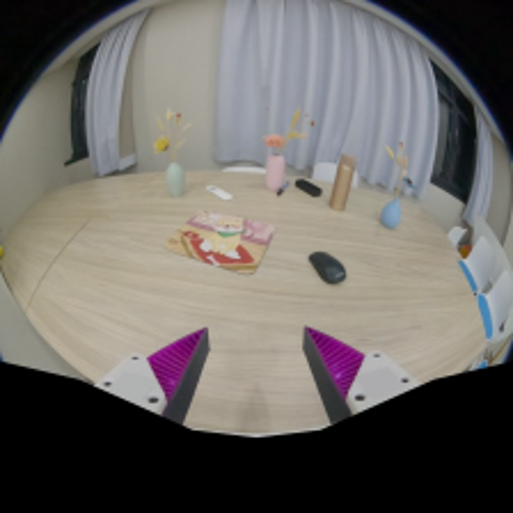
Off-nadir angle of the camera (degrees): 47
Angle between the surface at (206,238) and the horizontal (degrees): 0
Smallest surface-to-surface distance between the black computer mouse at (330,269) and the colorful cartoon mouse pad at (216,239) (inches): 4.3
